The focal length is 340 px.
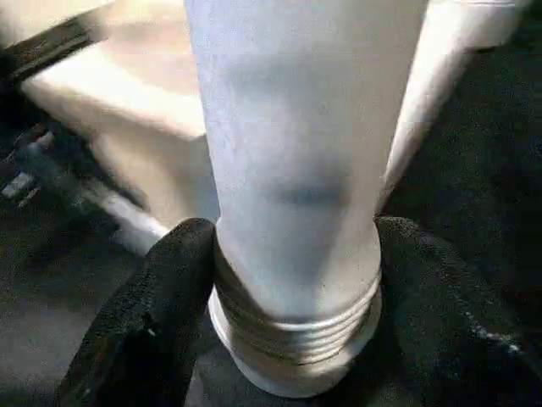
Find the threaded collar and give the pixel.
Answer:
(296, 331)

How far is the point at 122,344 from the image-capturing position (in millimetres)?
59

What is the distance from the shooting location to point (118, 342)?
0.195ft
